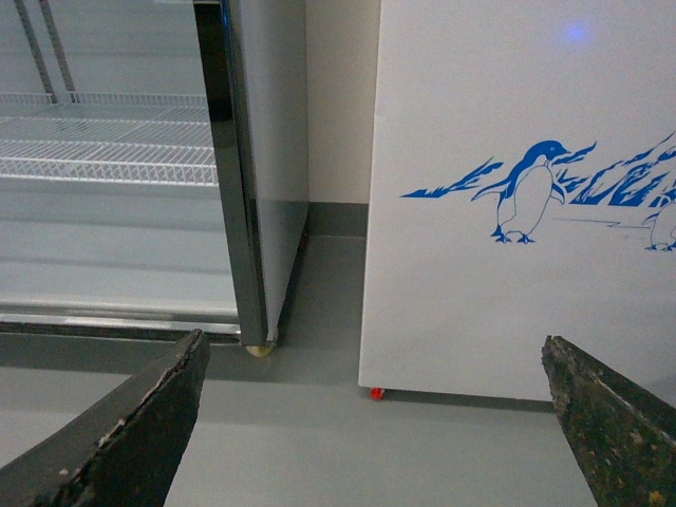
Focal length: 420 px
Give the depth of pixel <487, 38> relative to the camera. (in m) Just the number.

0.390

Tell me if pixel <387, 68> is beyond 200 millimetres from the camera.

Yes.

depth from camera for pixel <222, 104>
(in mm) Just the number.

449

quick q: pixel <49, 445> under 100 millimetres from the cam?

Yes.

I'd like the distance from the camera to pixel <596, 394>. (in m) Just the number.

0.081

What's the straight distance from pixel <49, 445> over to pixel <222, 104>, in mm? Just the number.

439

